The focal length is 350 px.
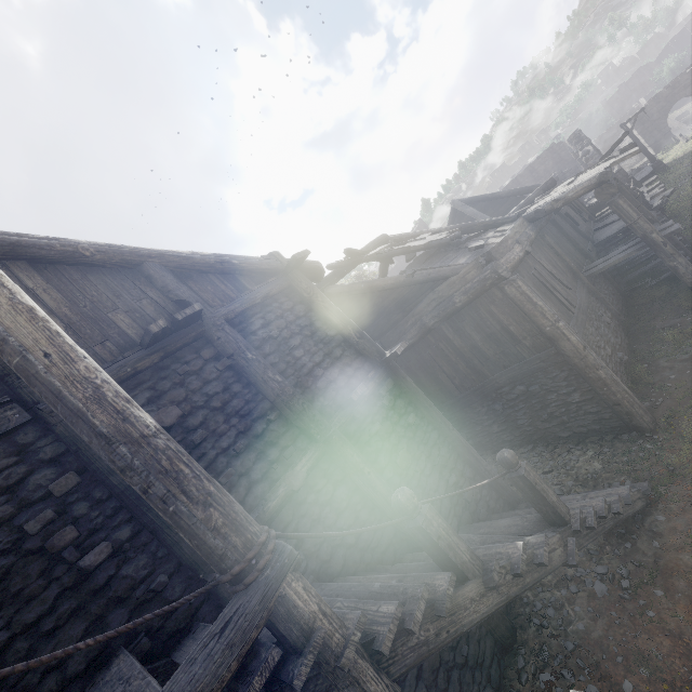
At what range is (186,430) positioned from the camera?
5.01 meters

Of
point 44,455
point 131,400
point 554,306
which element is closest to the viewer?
point 131,400

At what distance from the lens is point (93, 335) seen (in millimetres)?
4957

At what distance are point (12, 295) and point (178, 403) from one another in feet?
9.04

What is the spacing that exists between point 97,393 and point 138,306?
11.2ft

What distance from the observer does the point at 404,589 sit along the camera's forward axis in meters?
3.34

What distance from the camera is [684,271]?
33.7 feet

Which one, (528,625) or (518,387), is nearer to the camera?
(528,625)

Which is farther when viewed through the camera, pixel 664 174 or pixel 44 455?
pixel 664 174

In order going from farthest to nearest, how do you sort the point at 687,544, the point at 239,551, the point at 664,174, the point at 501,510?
the point at 664,174 > the point at 501,510 > the point at 687,544 > the point at 239,551

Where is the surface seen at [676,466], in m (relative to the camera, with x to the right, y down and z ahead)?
(6.48, 2.37, 6.79)

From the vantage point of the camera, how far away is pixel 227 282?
6.77 meters

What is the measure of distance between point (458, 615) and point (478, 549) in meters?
1.33

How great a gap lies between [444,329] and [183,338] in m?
6.98

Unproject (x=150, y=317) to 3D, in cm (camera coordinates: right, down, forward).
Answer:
(-315, -46, 558)

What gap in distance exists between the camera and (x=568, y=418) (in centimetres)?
887

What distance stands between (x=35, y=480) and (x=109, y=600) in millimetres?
1560

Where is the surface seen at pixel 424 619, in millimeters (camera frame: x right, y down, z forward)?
(715, 2489, 3154)

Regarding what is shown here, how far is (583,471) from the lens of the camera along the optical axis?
7996 mm

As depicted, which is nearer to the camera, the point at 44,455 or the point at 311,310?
the point at 44,455

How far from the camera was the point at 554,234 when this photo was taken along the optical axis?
12930mm

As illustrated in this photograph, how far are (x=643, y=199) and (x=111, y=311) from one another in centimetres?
1818

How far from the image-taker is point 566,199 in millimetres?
11156
